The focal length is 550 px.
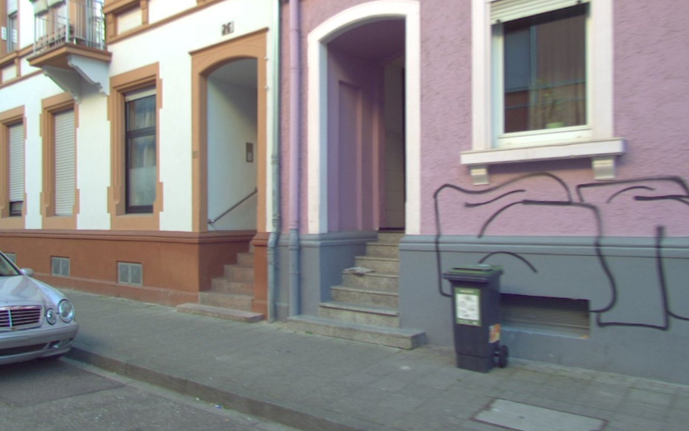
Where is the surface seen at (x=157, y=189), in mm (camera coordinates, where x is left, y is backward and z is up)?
(3325, -9586, 453)

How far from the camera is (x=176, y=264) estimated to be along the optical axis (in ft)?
28.5

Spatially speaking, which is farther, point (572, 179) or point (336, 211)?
point (336, 211)

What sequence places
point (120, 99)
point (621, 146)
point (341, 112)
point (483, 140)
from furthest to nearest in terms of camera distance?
point (120, 99), point (341, 112), point (483, 140), point (621, 146)

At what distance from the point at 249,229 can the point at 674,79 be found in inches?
253

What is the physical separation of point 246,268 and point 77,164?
181 inches

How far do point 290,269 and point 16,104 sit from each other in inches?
366

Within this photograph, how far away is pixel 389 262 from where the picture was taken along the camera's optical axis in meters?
7.26

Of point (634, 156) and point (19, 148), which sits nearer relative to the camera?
point (634, 156)

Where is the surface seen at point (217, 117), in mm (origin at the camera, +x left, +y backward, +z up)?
(2060, -8806, 1533)

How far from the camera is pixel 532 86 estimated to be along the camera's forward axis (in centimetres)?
616

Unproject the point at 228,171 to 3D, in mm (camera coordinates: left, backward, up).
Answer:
(1917, -8980, 697)

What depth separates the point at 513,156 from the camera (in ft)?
17.9

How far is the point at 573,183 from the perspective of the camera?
533 centimetres

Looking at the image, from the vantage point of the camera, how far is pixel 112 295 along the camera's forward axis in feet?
31.9

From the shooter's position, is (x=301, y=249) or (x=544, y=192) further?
(x=301, y=249)

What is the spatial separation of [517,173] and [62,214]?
9846mm

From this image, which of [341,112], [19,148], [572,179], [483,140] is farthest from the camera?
[19,148]

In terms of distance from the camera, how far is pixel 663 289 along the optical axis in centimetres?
486

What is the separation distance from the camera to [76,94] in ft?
34.7

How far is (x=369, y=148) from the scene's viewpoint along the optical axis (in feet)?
26.4

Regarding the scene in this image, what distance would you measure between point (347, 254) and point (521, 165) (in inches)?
106

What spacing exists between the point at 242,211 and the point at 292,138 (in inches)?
98.7
